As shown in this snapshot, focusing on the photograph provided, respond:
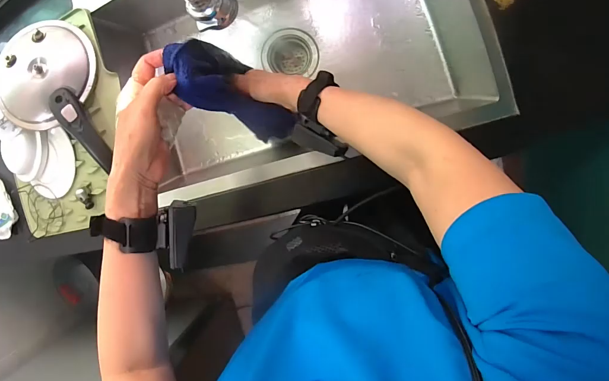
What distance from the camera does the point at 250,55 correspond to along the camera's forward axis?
2.282 feet

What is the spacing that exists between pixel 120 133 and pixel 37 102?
1.382 ft

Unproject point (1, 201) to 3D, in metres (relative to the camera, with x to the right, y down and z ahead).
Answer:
(-0.669, 0.032, 0.610)

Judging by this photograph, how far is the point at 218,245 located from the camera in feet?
5.530

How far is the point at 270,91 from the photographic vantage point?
45.9cm

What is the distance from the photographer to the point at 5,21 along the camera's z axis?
53.6 centimetres

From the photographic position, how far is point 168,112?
1.192 ft

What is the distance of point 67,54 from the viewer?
0.492 m

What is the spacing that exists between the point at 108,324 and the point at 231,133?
0.496m

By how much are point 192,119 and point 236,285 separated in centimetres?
107.1

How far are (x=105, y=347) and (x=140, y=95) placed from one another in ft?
0.853

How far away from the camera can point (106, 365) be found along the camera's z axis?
30.5cm

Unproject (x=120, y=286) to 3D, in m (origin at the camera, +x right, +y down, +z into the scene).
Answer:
(-0.177, 0.096, 0.317)

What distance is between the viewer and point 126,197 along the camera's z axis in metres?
0.318

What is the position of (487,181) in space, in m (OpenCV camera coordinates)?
(0.131, -0.005, 0.236)

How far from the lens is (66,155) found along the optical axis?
0.562 metres
